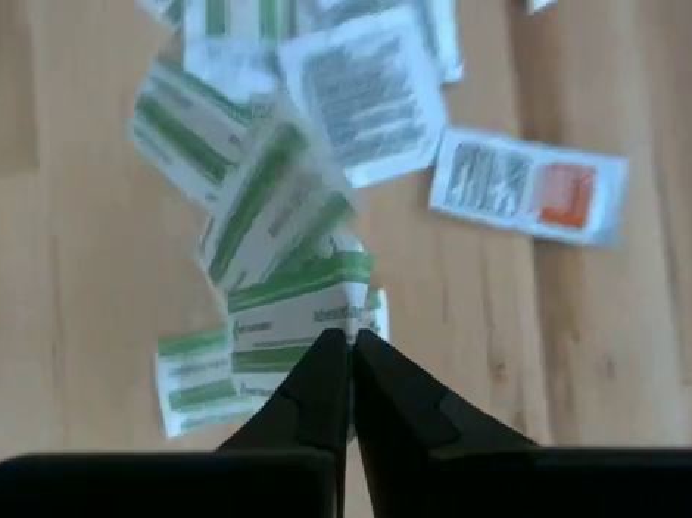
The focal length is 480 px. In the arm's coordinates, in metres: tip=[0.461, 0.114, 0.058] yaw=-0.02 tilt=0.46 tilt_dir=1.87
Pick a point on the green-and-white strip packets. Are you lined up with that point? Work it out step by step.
Green-and-white strip packets: pixel (306, 306)
Spot straight below the gripper: (363, 329)
Offset right in the image ≈ -0.012 m
Offset up in the image ≈ 0.009 m
Image right, in the arm's axes = (cos(yaw), sin(yaw)) = (cos(-0.02), sin(-0.02)) = (1.000, -0.020)
Image up, in the arm's axes = (-sin(yaw), cos(yaw)) = (0.020, 1.000)
Move = offset right × image right + offset up × image up = -0.012 × (1.000, -0.020) + 0.009 × (0.020, 1.000) = (-0.012, 0.009) m
Target = tip + move = (0.461, 0.114) + (-0.012, 0.009) = (0.449, 0.123) m
Length of the move = √((-0.012)² + 0.009²) = 0.015 m
Lined up (within 0.02 m)? 0.015 < 0.02, so yes
